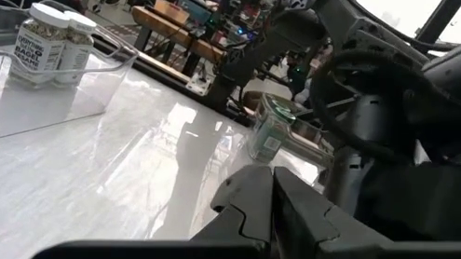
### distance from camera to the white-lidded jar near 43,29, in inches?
about 16 inches

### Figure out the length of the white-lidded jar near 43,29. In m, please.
about 0.11 metres

